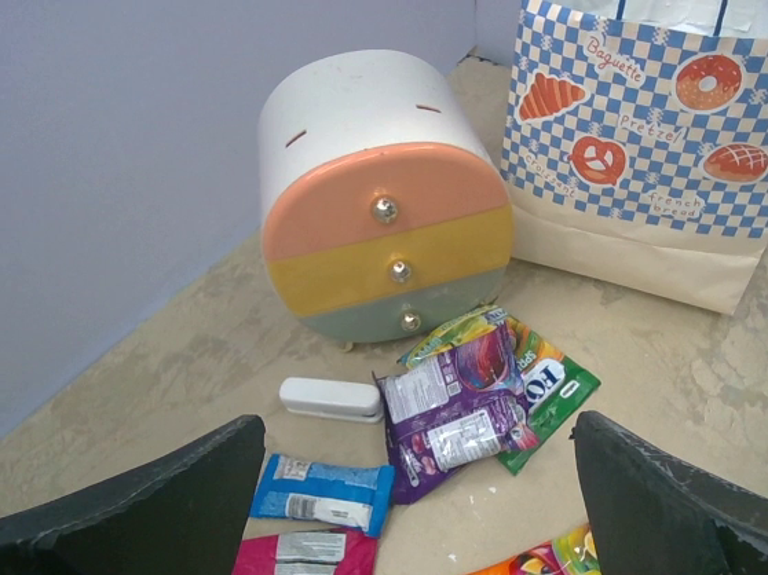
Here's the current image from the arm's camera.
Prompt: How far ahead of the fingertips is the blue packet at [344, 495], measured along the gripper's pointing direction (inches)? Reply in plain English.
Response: Still 5.5 inches.

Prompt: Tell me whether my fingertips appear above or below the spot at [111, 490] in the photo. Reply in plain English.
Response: The fingertips appear above the spot at [111, 490] in the photo.

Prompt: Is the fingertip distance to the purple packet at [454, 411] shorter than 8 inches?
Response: no

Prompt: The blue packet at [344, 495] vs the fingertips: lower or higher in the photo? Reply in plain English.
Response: The blue packet at [344, 495] is lower in the photo.

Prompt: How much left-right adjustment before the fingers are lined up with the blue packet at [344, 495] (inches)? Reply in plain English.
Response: 3.3 inches left or so.

